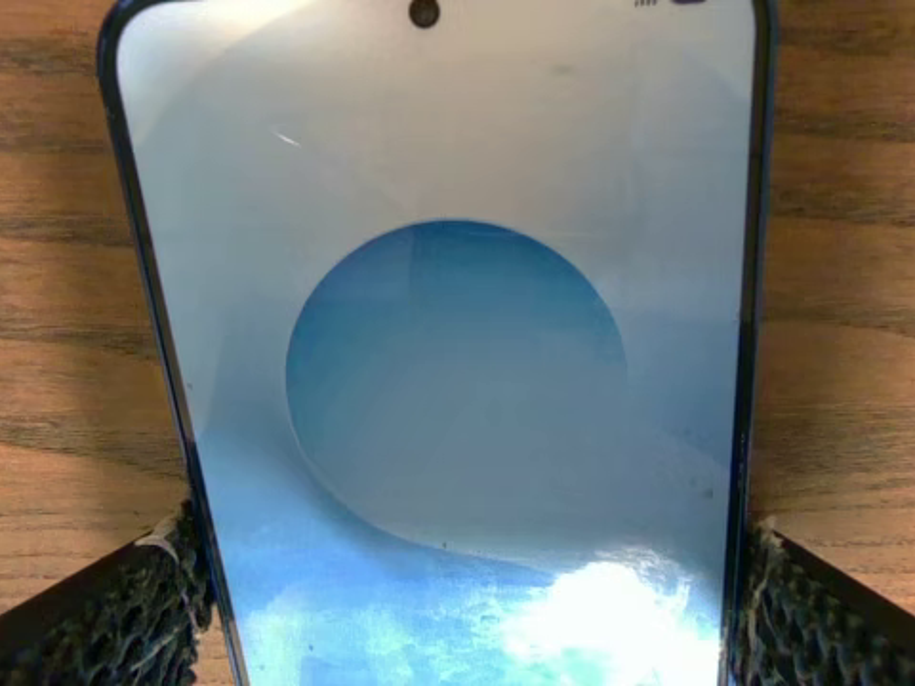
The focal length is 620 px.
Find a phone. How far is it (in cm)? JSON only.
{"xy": [445, 180], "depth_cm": 7.1}
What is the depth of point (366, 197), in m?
0.072
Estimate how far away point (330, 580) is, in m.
0.087
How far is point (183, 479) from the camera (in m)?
0.092
